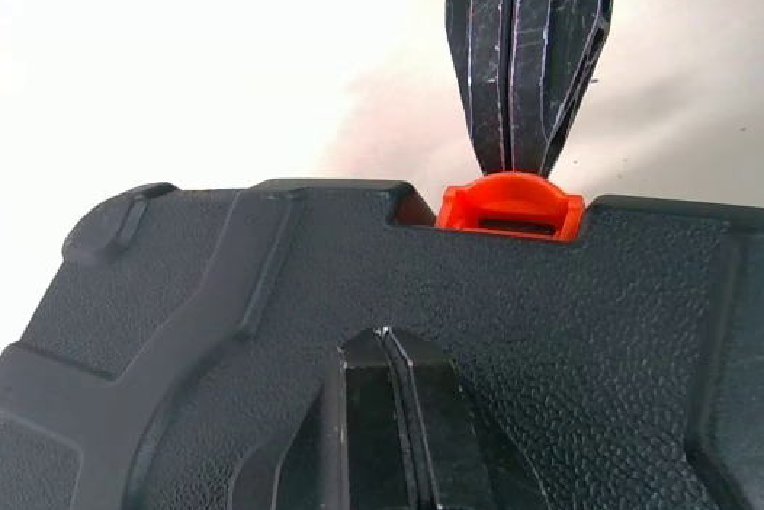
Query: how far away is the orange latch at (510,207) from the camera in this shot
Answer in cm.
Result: 11.4 cm
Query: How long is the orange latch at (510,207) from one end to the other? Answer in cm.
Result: 2.8 cm
